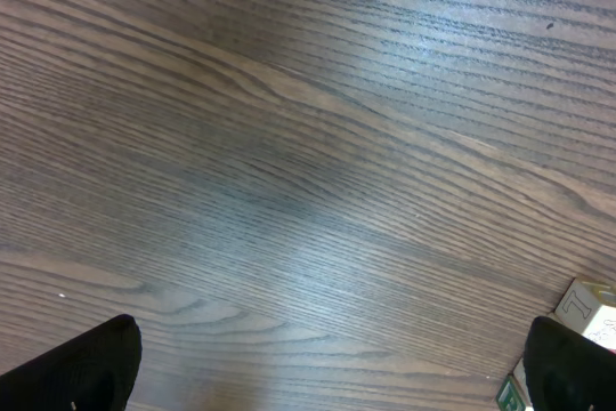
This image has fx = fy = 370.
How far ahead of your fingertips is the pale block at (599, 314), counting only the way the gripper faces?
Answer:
103 millimeters
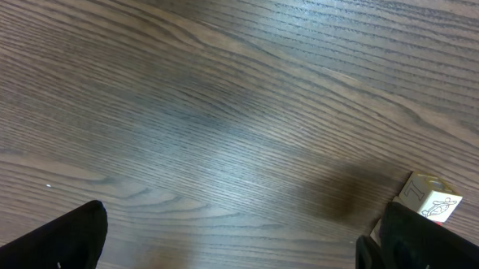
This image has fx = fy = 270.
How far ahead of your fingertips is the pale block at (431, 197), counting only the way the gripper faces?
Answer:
105 millimeters
